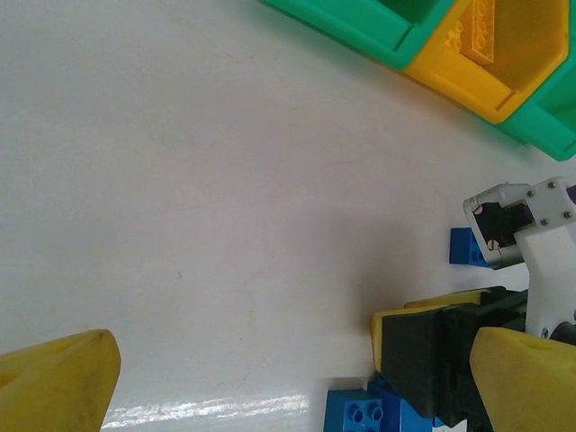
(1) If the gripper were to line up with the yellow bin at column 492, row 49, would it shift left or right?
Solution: Right.
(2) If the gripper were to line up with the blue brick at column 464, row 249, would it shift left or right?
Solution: Right.
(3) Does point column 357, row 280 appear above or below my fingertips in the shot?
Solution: Above.
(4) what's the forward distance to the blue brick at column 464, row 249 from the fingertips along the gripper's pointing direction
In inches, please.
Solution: 7.4 in.
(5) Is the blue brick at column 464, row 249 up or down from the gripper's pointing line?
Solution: Down.
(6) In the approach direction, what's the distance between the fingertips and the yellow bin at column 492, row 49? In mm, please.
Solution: 285 mm.
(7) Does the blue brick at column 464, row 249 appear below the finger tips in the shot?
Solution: No.
